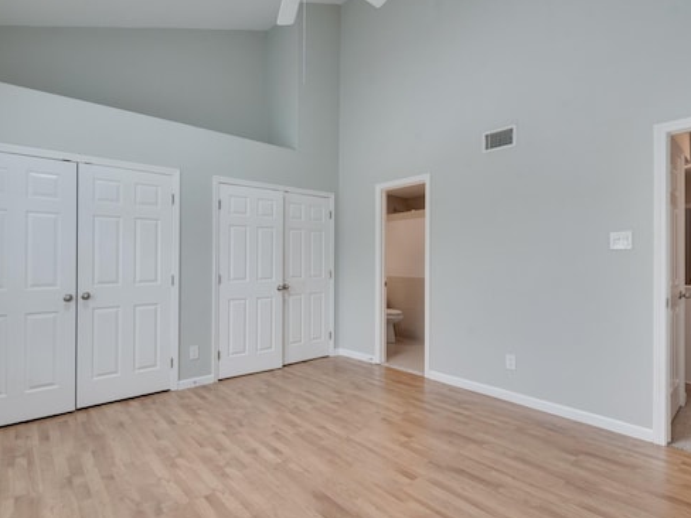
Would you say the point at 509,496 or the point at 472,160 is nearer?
the point at 509,496

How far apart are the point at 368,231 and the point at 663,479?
3.27 m

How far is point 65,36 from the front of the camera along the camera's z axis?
367 centimetres

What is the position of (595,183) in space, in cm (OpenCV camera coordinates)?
(185, -57, 314)

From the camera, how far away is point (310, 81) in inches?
190

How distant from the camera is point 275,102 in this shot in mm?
5028

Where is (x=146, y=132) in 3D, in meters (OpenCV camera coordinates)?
(-1.80, -1.14, 3.43)

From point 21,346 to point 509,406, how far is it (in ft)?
12.8

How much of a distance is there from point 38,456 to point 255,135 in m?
4.04

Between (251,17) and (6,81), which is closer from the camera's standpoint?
(6,81)

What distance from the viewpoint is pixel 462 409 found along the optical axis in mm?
3343

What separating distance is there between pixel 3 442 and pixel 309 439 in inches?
81.4

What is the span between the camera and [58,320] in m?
2.93

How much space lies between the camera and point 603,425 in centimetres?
306

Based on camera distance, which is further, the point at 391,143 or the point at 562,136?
the point at 391,143

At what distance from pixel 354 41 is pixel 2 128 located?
386 cm

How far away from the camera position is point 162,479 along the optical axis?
2131 millimetres

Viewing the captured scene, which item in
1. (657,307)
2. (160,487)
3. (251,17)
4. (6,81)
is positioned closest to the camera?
(160,487)

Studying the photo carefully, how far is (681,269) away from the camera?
11.2 feet

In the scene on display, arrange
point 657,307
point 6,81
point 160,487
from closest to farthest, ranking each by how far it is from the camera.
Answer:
point 160,487
point 657,307
point 6,81

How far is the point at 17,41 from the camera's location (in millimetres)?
3414

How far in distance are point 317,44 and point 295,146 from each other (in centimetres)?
137

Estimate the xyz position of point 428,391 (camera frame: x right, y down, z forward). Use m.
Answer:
(0.76, 1.24, 3.77)
